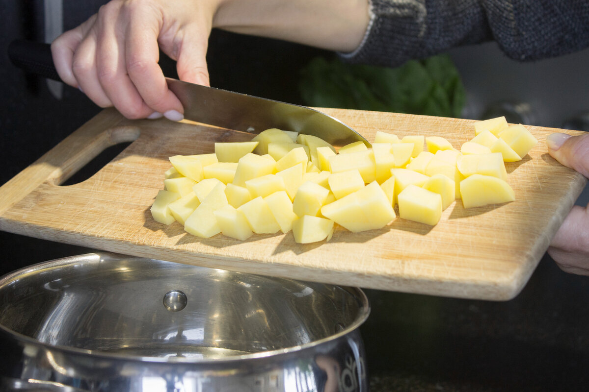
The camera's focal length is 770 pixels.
**Set the gripper width for the dark knife handle at column 33, row 58: how wide is it? Answer in a sentence.**
I'd estimate 1.1 inches.

**how long the pile of diced potato at column 336, row 182 is? Tell me briefly.**
Roughly 11.1 inches.

**Depth-wise, which is further back, the green leafy vegetable at column 385, row 86 or the kitchen knife at column 214, row 102? Tell me briefly.**
the green leafy vegetable

